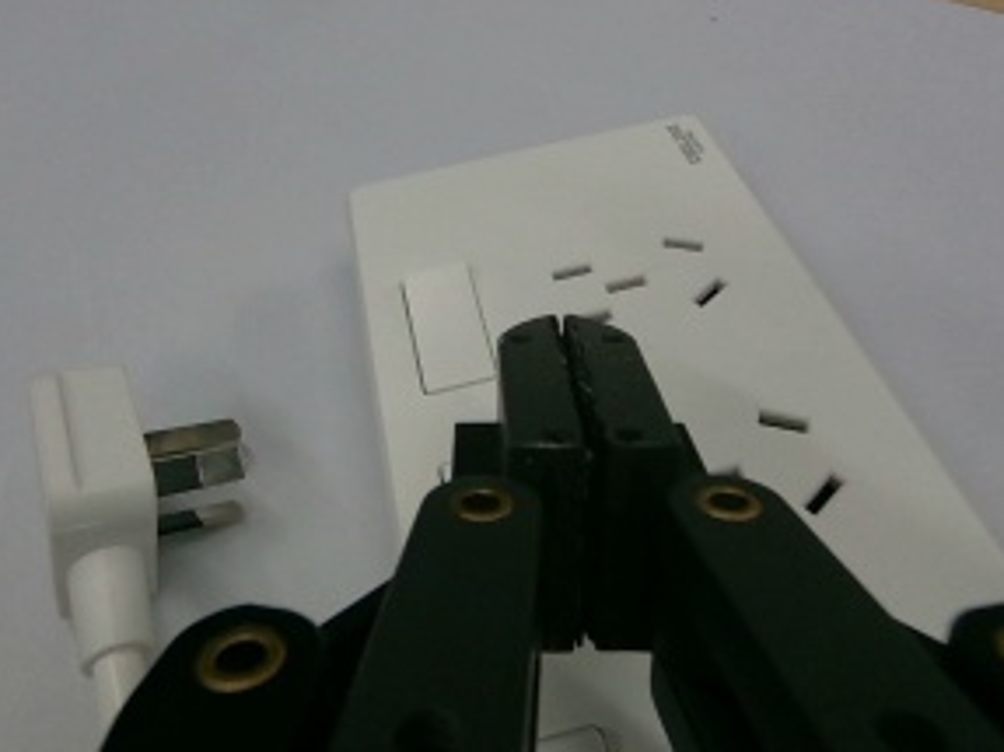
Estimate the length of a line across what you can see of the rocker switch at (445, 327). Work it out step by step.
Real size ≈ 1.4 cm
Edges: (410, 335), (481, 319)
Size in the image = sqrt((481 - 410)^2 + (335 - 319)^2) = 73 px
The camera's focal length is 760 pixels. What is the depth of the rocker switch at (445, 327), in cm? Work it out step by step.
Distance = focal length * real size / size in the image = 760 * 1.4 / 73 = 14.6 cm
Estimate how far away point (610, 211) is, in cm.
15.9
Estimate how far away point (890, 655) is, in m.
0.053
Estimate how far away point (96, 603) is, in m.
0.117
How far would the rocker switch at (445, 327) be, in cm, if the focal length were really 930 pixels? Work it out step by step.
Distance = focal length * real size / size in the image = 930 * 1.4 / 73 = 17.8 cm
